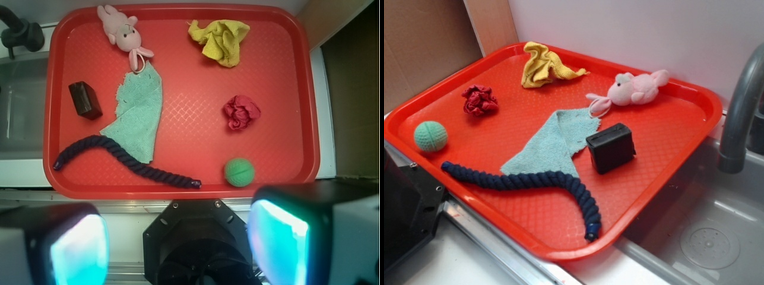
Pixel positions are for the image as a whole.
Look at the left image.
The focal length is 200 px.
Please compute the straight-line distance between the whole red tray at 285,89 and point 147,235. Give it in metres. 0.294 m
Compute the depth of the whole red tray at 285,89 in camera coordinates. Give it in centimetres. 29.5 cm
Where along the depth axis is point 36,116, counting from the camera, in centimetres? 29.5 cm
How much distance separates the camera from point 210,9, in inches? 11.5 in
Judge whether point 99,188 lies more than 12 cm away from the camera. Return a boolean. True
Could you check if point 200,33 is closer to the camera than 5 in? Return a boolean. False
